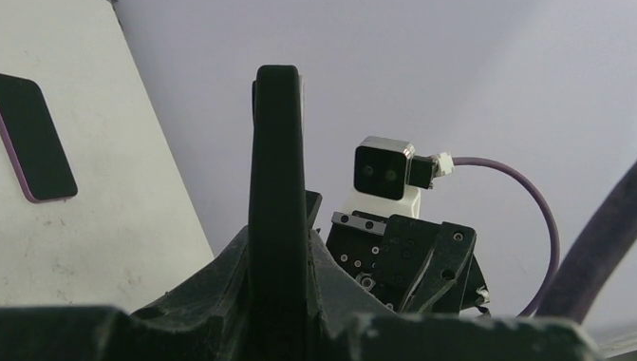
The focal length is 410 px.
Query: Tell me whether the purple-rimmed dark slab at column 29, row 138 is closer to the camera than the point at column 312, row 308.
Result: Nope.
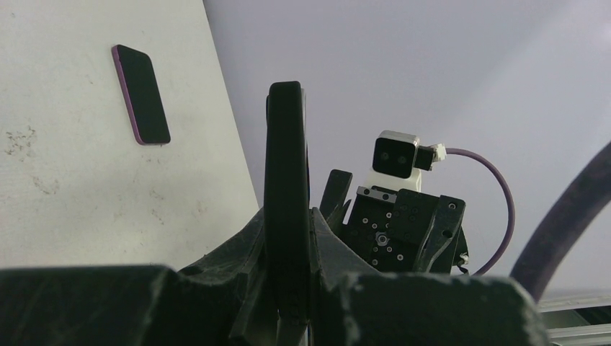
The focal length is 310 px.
Query: Tell me whether the dark slab at column 142, row 94 is closer to the camera than the point at column 563, row 23.
Result: Yep.
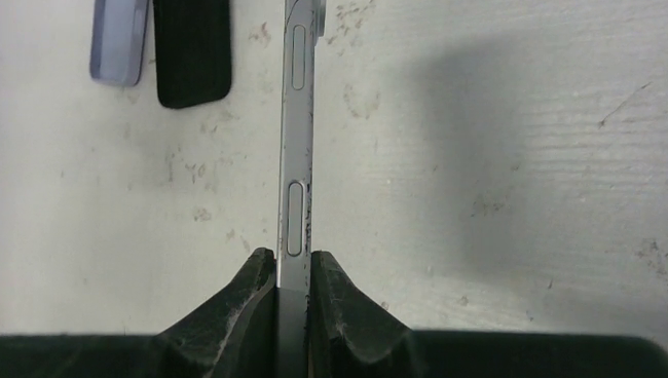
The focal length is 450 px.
Query: Tell me whether the point at column 252, row 205 is closer to the camera than the phone at column 297, row 111.
Result: Nope.
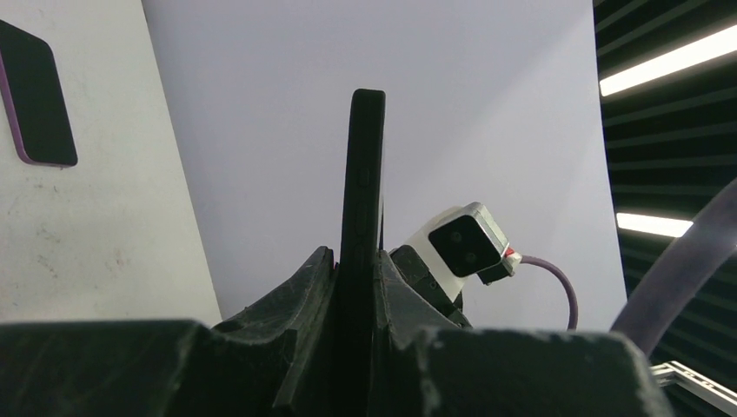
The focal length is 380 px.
Query: Tell me whether the case at column 361, row 200 is closer to the camera than the point at column 134, row 269.
Result: Yep.
